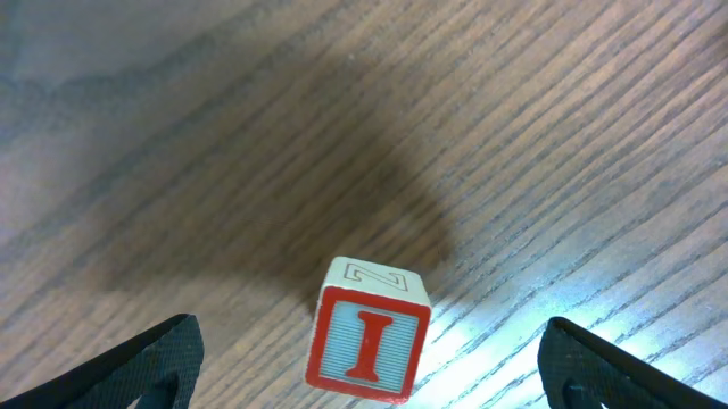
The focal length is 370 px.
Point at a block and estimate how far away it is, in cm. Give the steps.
Pixel: (372, 310)
Edge pixels: (315, 318), (423, 342)
Apparent span = sqrt((423 - 315)**2 + (342 - 318)**2) = 111 px
Physical span ~ 2.9 cm
Depth = focal length * physical span / apparent span = 370 * 2.9 / 111 = 9.7 cm
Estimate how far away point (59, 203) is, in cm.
12.6
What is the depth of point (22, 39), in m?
0.12
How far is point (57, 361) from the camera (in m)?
0.13
